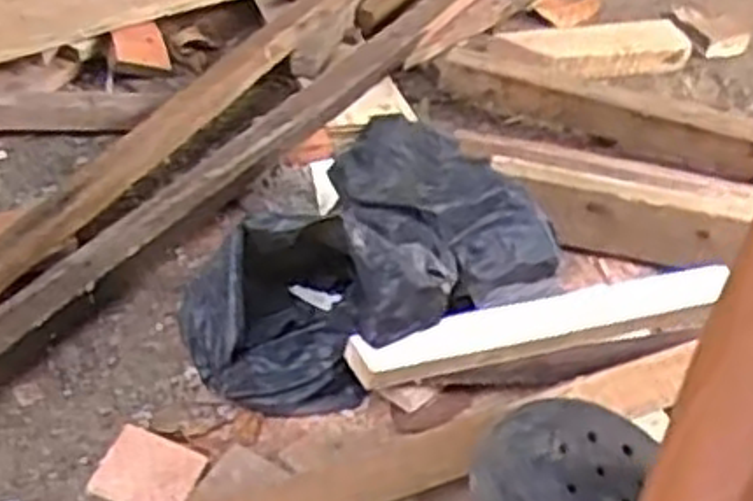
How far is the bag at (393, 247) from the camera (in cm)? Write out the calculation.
Edge pixels: (194, 367), (514, 180)
Actual size: about 26.7 cm
Size in pixels = sqrt((514 - 194)^2 + (367 - 180)^2) = 371 px
Focal length: about 1030 px
Depth = focal length * actual size / size in pixels = 1030 * 26.7 / 371 = 74.1 cm
